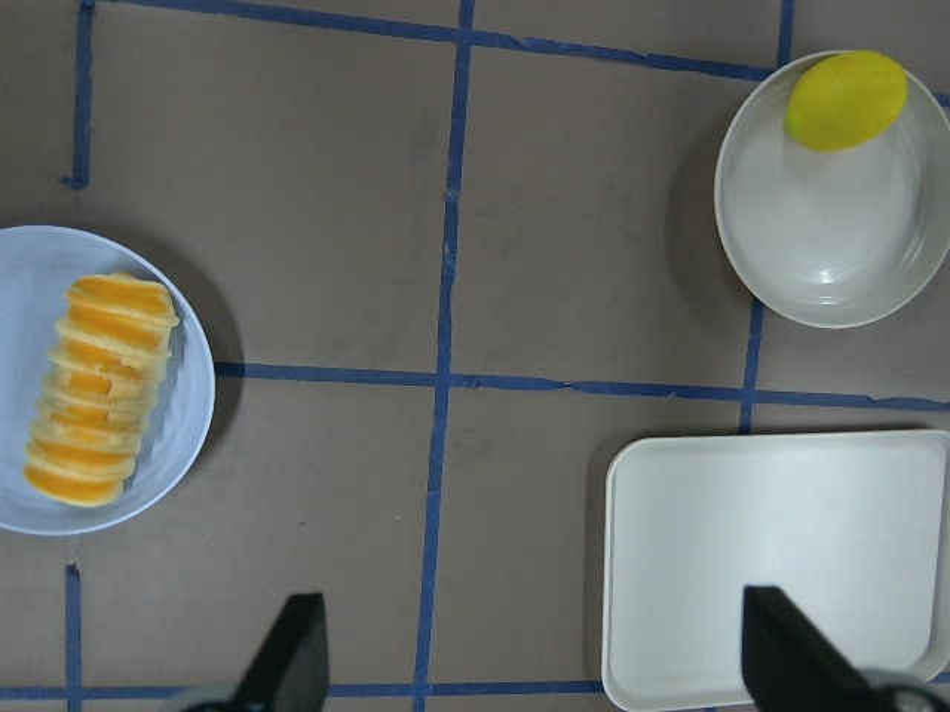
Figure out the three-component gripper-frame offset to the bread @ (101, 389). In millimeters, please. 244 mm left, 8 mm up, 265 mm forward.
